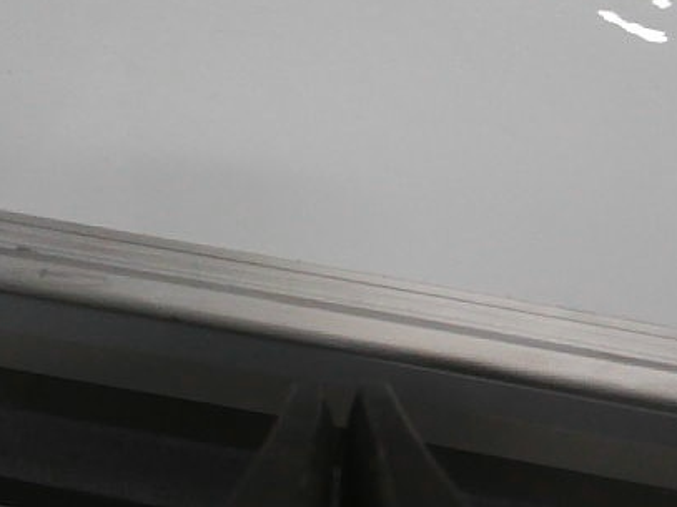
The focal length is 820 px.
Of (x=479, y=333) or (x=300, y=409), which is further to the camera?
(x=479, y=333)

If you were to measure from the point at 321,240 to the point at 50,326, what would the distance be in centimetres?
7.1

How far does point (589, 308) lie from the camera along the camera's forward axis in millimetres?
205

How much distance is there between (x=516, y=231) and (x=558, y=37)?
0.051 m

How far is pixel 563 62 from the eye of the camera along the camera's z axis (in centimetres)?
20.6

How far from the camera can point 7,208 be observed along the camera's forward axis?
0.684 ft

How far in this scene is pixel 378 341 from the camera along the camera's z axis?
20.5 centimetres

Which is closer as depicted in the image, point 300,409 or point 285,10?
point 300,409

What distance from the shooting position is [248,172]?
8.19 inches

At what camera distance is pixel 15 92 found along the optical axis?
209 mm

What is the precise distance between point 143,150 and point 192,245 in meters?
0.027

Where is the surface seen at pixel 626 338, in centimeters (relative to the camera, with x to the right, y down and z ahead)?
(7.1, 2.1, 20.4)

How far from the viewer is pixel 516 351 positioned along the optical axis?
204mm

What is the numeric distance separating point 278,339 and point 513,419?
0.200ft

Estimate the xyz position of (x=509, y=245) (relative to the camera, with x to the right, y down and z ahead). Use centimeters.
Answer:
(4.3, -0.2, 20.6)

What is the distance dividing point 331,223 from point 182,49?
6.0cm

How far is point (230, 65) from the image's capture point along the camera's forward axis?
209mm

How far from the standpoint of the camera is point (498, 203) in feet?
0.677

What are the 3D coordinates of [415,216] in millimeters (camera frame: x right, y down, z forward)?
(19, -9, 207)

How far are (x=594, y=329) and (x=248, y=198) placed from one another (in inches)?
3.64
